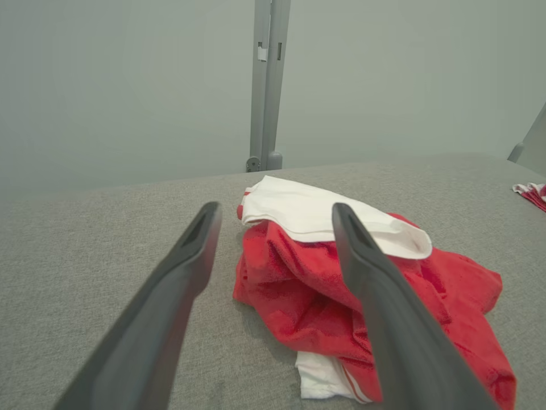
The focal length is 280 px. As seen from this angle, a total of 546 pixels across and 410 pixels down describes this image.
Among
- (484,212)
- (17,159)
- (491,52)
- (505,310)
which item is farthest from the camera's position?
(491,52)

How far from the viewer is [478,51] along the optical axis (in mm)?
636

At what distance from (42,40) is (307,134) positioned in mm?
503

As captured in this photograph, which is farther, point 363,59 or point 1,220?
point 363,59

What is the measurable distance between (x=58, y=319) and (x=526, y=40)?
3.411 ft

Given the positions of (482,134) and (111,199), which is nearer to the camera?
(111,199)

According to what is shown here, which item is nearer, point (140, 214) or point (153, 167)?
point (140, 214)

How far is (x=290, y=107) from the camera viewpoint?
0.589m

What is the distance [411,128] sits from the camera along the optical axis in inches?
28.38

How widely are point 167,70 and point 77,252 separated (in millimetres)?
364

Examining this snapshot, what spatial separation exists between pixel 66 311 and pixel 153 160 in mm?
419

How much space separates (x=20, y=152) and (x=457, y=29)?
2.979 ft

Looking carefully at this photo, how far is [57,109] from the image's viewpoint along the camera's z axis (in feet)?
1.449

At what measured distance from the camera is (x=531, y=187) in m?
0.396

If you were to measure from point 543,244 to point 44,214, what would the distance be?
1.796ft

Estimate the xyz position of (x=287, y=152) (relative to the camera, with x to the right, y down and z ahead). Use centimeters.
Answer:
(3.6, -12.5, 65.6)

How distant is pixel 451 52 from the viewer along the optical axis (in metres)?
0.617

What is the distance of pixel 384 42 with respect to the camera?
0.556 meters

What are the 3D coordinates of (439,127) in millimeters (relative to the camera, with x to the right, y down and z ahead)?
(456, -210, 747)

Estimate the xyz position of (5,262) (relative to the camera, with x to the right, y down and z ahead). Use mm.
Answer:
(-228, 49, 224)

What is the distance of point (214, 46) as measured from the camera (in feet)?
1.568

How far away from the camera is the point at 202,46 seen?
471mm

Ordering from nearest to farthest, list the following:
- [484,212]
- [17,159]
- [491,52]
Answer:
1. [484,212]
2. [17,159]
3. [491,52]
